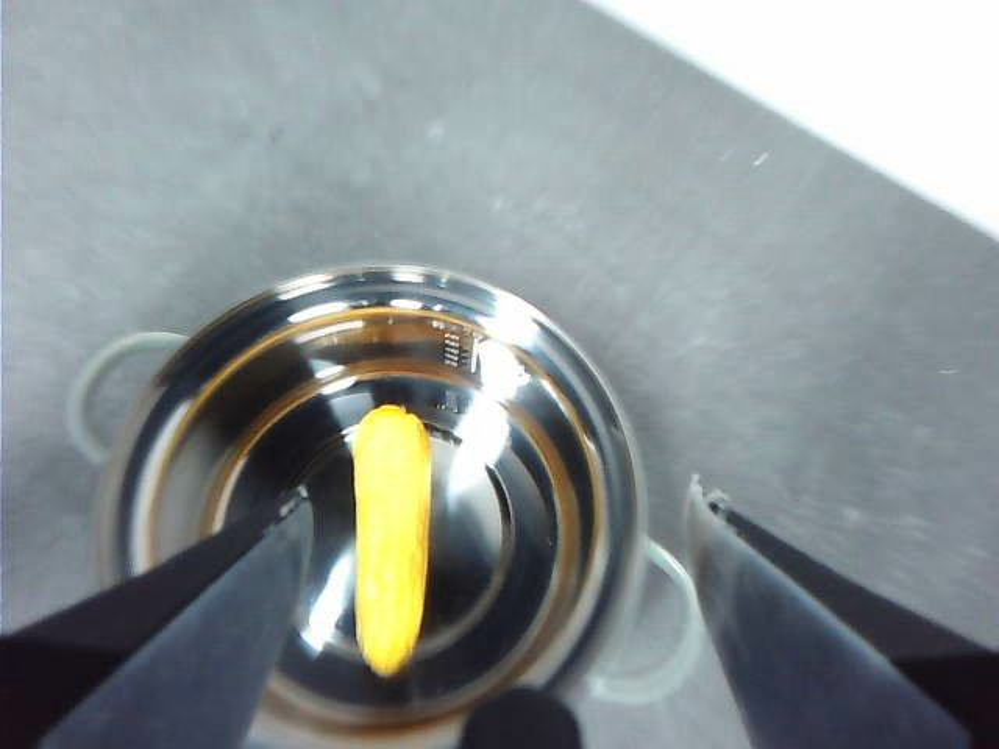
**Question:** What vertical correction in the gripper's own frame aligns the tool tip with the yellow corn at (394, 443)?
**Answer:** 9.2 cm down

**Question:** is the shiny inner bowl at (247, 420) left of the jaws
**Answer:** yes

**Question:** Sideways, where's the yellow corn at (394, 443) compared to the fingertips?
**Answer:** 6.1 cm to the left

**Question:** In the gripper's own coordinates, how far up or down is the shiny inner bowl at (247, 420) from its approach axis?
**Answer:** 7.4 cm down

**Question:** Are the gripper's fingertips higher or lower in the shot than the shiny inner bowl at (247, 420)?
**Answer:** lower

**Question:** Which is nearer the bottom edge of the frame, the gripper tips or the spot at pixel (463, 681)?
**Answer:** the spot at pixel (463, 681)

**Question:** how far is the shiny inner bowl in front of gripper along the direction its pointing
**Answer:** approximately 20.8 cm

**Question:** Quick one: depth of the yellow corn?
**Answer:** approximately 35.9 cm

